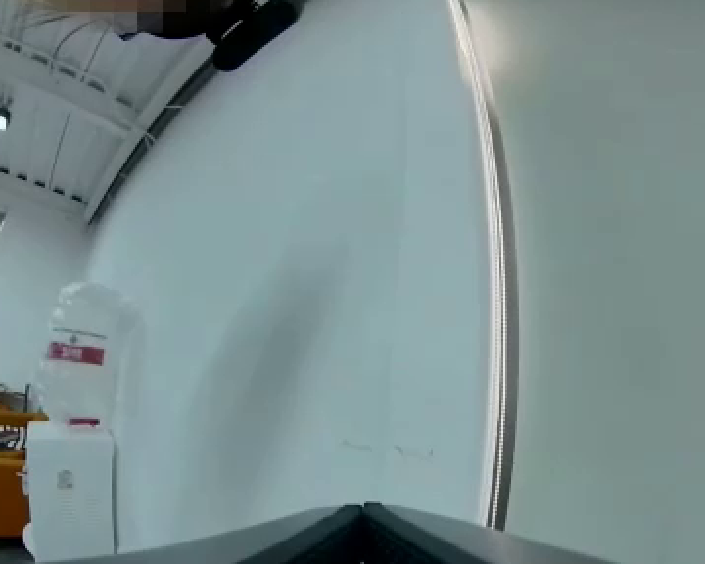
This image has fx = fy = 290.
1. Is the spot at pixel column 388, row 102 nearer to the camera than the spot at pixel column 545, row 519, or the other way round?
The spot at pixel column 545, row 519
2. Nearer to camera: the spot at pixel column 543, row 402, or the spot at pixel column 476, row 271?
The spot at pixel column 476, row 271
3. How long would a straight line from the spot at pixel column 598, row 198 to the spot at pixel column 388, row 102 be? Report lengths in cm.
38.4 centimetres
4. By what amount is the spot at pixel column 167, row 261 deeper than the spot at pixel column 598, row 198? Report lengths in cm.
43.8 centimetres
5. So how far is the spot at pixel column 167, row 261 from the spot at pixel column 476, row 271? Report lengths in cm.
88.9 centimetres
